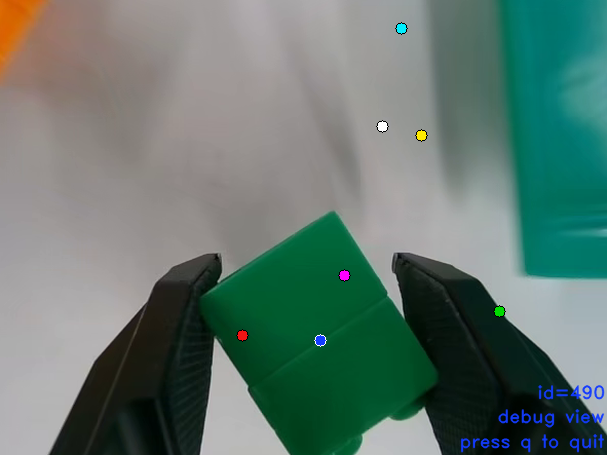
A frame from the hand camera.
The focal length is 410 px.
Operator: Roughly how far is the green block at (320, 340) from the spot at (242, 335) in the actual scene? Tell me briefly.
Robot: Estimated: 1.5 centimetres.
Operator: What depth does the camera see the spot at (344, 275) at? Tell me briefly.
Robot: It's roughly 8.1 centimetres from the lens.
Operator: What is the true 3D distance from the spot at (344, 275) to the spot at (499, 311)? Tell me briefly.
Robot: My estimate is 2.8 centimetres.
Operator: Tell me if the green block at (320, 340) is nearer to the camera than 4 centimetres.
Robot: No.
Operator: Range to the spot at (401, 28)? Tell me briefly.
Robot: Around 13.6 centimetres.
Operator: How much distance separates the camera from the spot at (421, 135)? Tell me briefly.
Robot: It's 13.7 centimetres away.
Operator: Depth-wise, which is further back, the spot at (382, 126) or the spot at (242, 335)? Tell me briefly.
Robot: The spot at (382, 126) sits farther back.
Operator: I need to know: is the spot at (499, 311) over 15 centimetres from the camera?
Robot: No.
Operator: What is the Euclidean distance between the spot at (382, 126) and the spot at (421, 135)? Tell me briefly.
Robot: About 1.4 centimetres.
